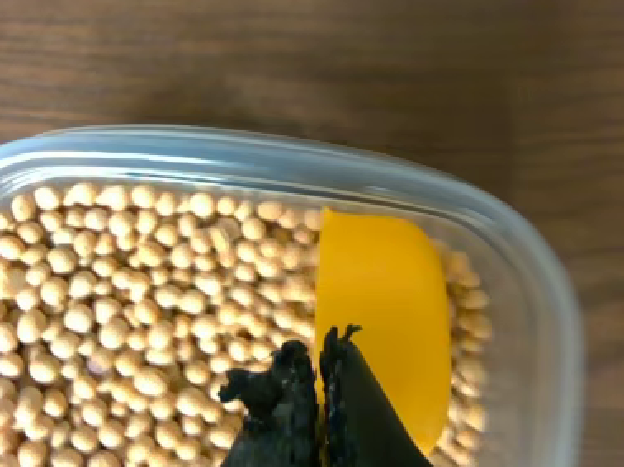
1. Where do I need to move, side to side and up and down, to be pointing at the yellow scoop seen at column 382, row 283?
right 0.017 metres, up 0.006 metres
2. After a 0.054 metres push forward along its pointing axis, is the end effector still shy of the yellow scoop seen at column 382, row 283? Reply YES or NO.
NO
